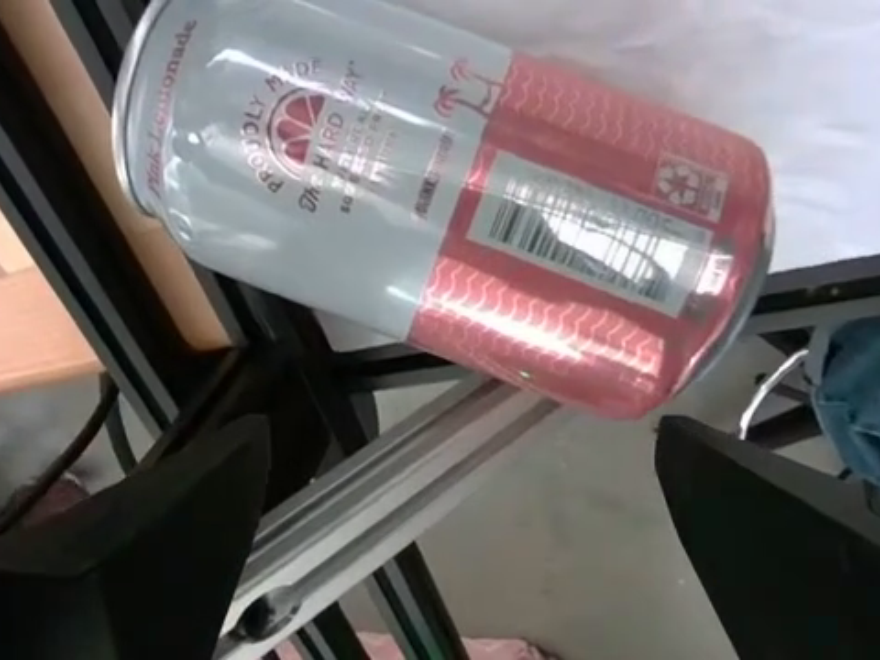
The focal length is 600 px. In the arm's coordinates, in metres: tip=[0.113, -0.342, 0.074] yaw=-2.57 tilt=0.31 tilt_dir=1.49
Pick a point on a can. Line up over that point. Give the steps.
Can: at (384, 165)
Spot straight below the gripper: (491, 245)
Error right in the picture ≈ -0.018 m
Error up in the picture ≈ 0.044 m
Picture right, in the arm's axes = (cos(yaw), sin(yaw)) = (cos(-2.57), sin(-2.57)) = (-0.841, -0.541)
Picture up, in the arm's axes = (-sin(yaw), cos(yaw)) = (0.541, -0.841)
Move = error right × picture right + error up × picture up = -0.018 × (-0.841, -0.541) + 0.044 × (0.541, -0.841) = (0.039, -0.027) m
Goal = tip + move = (0.113, -0.342) + (0.039, -0.027) = (0.152, -0.369) m
Length of the move = √(0.039² + (-0.027)²) = 0.047 m
Lined up already (within 0.02 m)? 0.047 ≥ 0.02, so no
